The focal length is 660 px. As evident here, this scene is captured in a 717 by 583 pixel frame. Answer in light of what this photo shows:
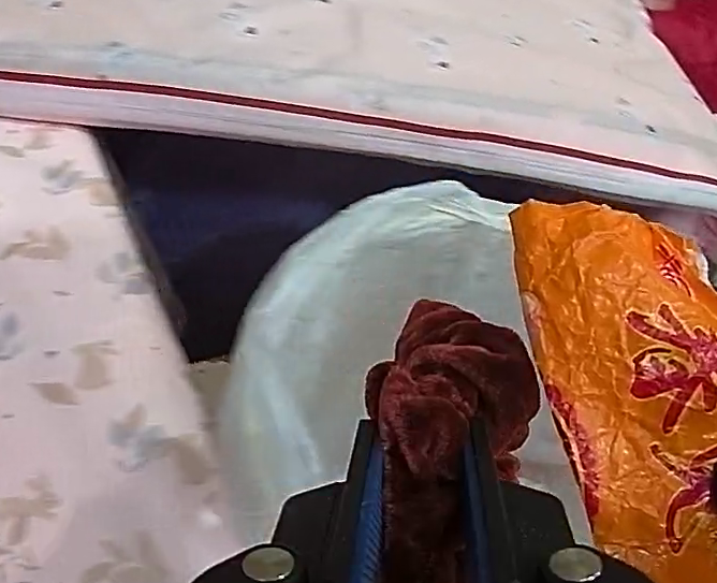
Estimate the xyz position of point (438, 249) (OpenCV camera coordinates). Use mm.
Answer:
(42, -22, 344)

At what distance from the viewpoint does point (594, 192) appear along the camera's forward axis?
38.0cm

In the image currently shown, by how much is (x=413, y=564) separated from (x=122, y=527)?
153 millimetres

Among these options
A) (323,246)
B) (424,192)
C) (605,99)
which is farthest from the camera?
(605,99)

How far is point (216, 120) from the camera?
345 millimetres

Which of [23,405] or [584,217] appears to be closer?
[584,217]

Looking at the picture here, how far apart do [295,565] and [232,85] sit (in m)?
0.305

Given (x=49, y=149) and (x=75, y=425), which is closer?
(x=75, y=425)

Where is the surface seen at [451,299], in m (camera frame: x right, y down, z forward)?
(0.053, 0.004, 0.375)

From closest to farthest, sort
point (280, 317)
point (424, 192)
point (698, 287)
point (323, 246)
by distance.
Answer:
point (698, 287) < point (280, 317) < point (323, 246) < point (424, 192)

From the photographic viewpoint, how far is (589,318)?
17.7 cm

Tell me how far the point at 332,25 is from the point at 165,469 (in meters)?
0.284

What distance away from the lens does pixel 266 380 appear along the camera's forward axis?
24.6 centimetres

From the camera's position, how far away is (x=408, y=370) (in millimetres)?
128

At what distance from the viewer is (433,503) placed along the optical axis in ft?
0.377

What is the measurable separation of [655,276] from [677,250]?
0.058 ft

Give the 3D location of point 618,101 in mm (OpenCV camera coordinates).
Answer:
(170, -125, 399)

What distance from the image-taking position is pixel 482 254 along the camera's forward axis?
35.1cm

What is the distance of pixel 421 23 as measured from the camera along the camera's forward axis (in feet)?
1.365

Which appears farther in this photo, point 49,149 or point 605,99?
point 605,99

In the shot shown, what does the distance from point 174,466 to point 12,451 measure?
0.067 m

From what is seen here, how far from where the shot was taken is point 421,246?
1.107 feet

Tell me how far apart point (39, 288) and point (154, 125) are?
120 mm
